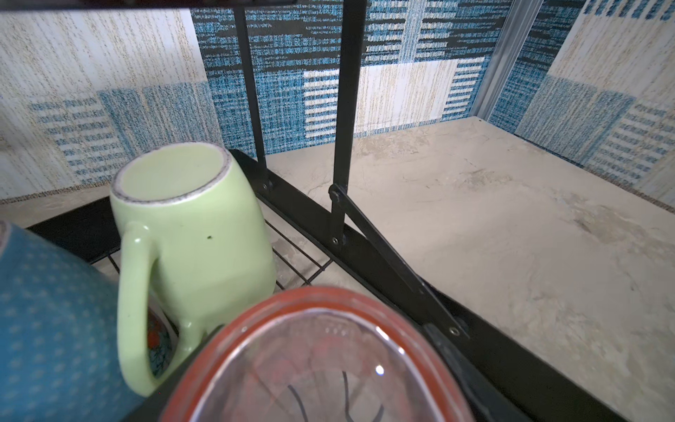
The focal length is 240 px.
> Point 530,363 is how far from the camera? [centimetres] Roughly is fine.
Its depth is about 13 cm.
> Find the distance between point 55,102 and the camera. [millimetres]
Somewhere near 277 mm.
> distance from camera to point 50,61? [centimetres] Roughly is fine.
Estimated at 26 cm.
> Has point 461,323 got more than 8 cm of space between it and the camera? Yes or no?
yes
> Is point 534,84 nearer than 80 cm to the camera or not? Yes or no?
yes
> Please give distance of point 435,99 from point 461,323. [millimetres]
Straight line: 464 mm.
